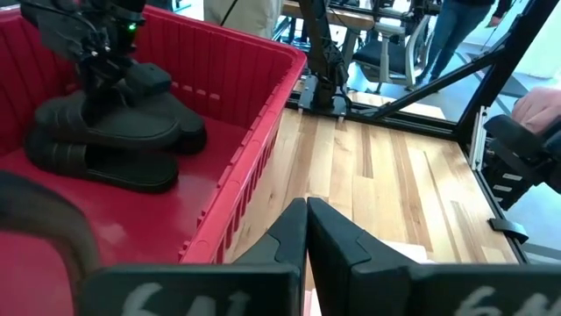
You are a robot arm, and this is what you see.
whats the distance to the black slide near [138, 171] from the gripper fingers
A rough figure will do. 0.43 metres.
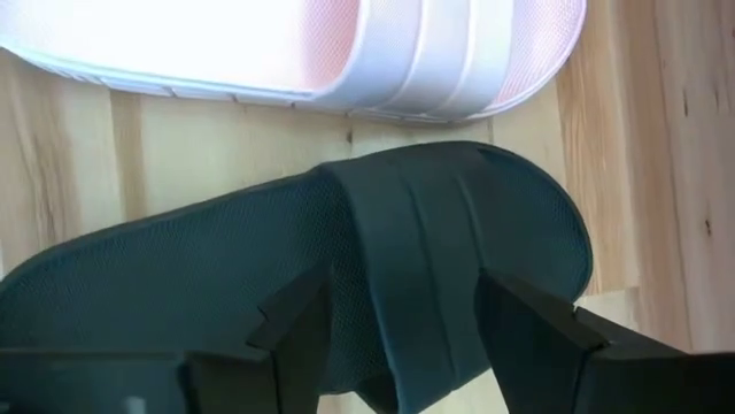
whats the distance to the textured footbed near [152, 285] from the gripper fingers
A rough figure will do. 0.09 metres.
